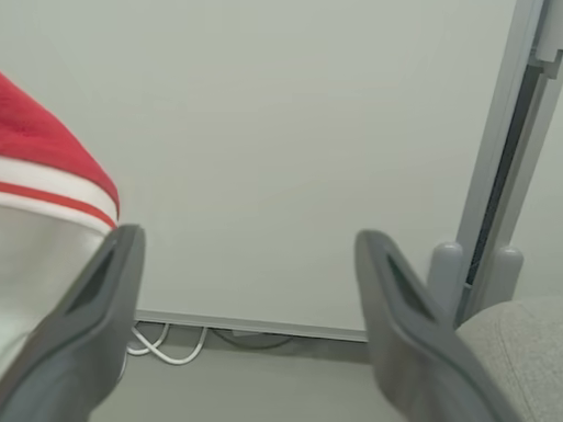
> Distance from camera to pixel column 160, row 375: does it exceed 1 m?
Nope
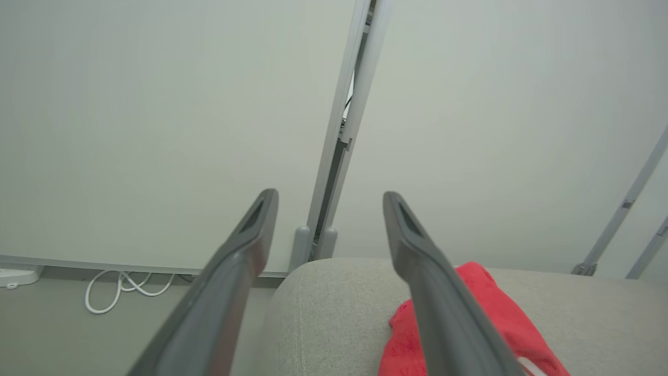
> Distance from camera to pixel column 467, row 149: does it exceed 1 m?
Nope
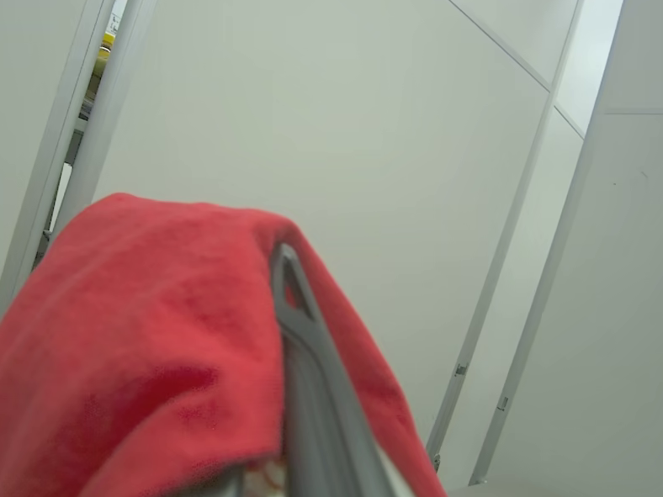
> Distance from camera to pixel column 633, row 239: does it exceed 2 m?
Nope
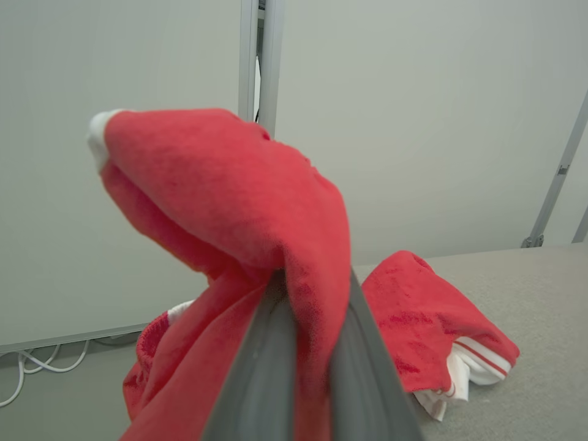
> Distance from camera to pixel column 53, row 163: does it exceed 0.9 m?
Nope
